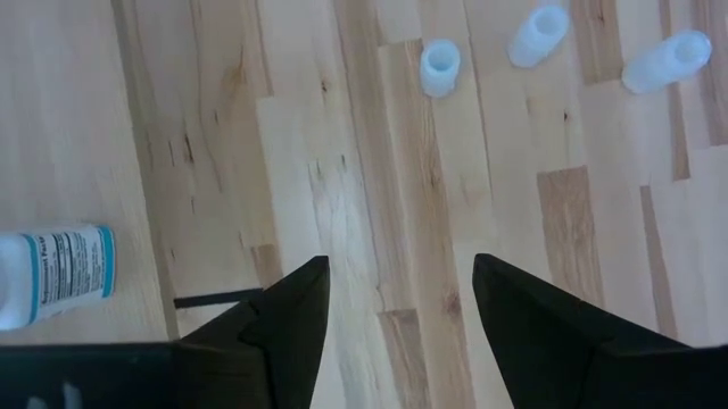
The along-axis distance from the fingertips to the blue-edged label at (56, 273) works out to 7.9 centimeters.
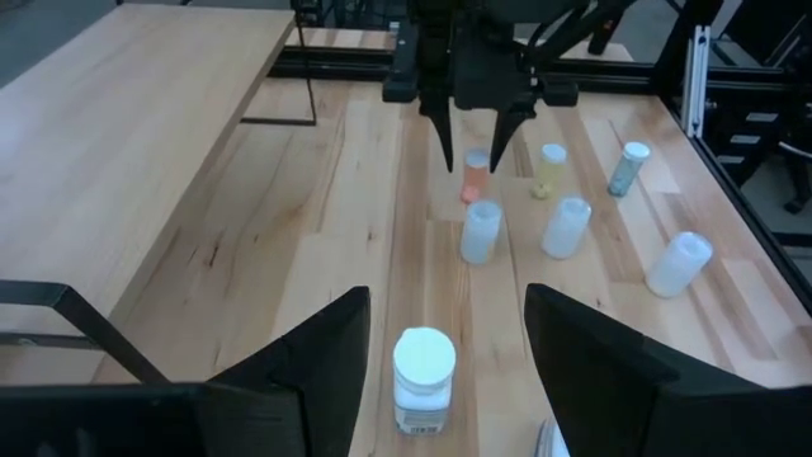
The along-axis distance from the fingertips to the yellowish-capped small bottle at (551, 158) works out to 34.3 centimeters.
